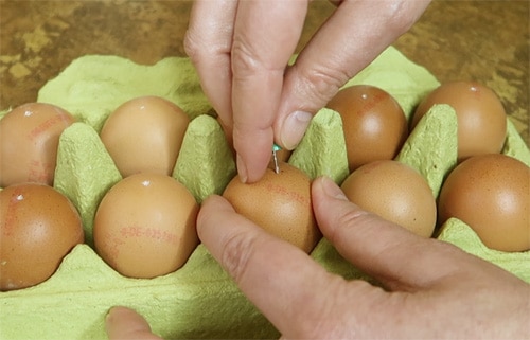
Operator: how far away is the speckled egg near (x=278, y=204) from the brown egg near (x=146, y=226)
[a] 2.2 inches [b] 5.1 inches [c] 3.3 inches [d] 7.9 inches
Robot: [a] 2.2 inches
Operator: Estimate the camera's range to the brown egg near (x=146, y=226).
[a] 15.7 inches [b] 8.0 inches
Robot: [a] 15.7 inches
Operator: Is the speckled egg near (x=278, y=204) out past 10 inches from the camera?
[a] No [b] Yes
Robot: [b] Yes
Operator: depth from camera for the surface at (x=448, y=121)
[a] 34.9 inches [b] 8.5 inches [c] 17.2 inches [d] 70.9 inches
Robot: [c] 17.2 inches
